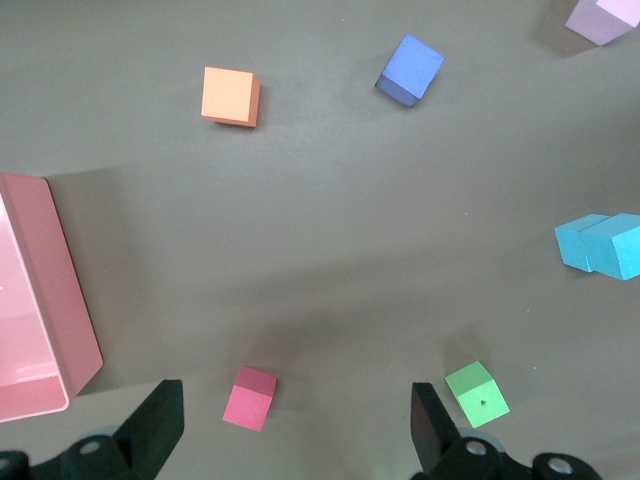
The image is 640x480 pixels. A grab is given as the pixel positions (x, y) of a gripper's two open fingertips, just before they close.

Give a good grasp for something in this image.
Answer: [[202, 86], [262, 113]]

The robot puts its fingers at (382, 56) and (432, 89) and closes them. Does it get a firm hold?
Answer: Yes

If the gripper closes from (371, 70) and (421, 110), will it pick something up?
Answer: Yes

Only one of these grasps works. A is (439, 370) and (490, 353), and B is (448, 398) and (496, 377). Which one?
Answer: B

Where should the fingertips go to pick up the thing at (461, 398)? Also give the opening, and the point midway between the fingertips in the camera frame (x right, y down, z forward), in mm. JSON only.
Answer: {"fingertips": [[450, 404], [498, 381]], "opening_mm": 82, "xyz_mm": [235, 230, 597]}

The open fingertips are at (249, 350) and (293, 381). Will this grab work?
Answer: No

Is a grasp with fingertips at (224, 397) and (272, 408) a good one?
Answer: Yes

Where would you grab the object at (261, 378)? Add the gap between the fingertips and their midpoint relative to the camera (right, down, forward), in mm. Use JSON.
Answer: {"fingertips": [[226, 388], [275, 404]], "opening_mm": 79, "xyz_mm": [-110, 232, 588]}

